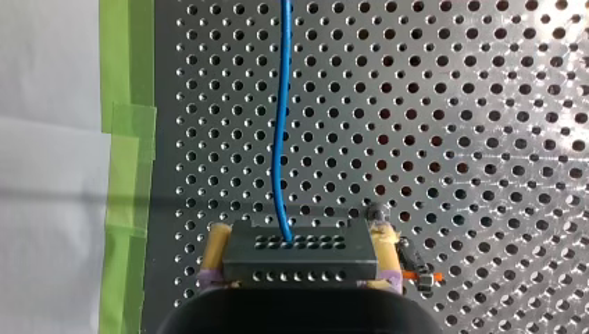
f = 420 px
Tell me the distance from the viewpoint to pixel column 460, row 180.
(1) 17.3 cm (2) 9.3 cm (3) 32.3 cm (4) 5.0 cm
3
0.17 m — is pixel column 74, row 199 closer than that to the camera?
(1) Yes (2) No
2
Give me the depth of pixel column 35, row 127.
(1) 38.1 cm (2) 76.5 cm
1
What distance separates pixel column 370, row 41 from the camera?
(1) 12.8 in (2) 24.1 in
1
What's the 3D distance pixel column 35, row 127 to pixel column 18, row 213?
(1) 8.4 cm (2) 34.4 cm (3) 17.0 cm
1
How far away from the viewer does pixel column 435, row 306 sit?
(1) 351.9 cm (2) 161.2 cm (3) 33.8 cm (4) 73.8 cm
3
